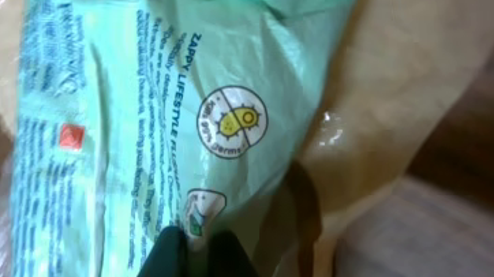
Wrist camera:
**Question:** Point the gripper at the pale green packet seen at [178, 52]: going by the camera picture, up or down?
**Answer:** up

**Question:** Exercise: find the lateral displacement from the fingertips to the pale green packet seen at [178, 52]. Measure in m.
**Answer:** left: 0.007 metres

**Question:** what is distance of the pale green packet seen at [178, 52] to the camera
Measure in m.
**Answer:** 0.090 metres

